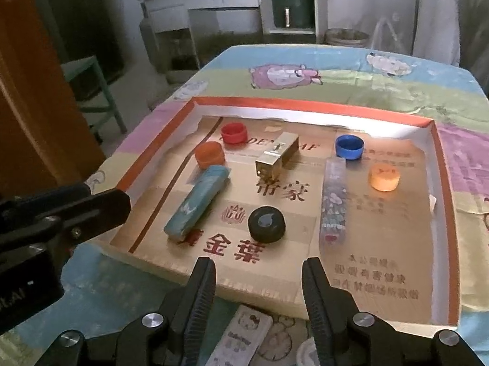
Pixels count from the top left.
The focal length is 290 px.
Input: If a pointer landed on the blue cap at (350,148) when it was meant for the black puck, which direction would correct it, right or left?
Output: left
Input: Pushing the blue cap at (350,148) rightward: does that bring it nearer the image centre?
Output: no
